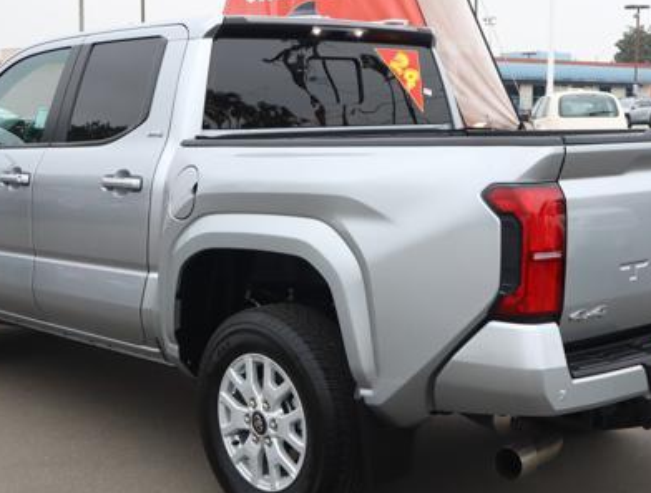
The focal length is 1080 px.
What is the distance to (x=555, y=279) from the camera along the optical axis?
125 inches

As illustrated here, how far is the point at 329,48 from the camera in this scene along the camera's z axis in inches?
195

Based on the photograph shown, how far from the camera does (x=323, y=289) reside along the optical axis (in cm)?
421

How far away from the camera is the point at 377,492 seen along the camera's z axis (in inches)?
176

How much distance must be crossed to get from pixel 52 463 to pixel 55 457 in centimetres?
9

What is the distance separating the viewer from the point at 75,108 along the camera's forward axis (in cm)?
503

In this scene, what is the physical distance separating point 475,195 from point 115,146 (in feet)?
6.58

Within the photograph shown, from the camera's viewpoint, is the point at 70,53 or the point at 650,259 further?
the point at 70,53

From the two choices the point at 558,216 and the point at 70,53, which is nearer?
the point at 558,216

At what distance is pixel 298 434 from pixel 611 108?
21786 millimetres

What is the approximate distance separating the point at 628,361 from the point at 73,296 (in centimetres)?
255

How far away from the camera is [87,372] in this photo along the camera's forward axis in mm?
6381

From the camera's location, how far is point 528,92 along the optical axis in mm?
71954

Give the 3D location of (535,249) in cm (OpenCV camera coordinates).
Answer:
(61, 1, 315)

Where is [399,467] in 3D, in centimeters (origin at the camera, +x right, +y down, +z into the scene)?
(26, 78, 381)

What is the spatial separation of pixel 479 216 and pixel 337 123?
183 centimetres

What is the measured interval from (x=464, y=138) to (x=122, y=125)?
6.33ft

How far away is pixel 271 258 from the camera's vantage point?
420 centimetres

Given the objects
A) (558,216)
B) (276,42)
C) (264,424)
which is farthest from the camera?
(276,42)

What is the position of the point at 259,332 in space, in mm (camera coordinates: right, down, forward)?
(-240, 316, 3935)

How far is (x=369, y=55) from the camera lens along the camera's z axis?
5069mm

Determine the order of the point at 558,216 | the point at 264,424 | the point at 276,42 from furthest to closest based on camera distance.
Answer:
1. the point at 276,42
2. the point at 264,424
3. the point at 558,216

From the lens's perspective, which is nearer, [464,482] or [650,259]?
[650,259]
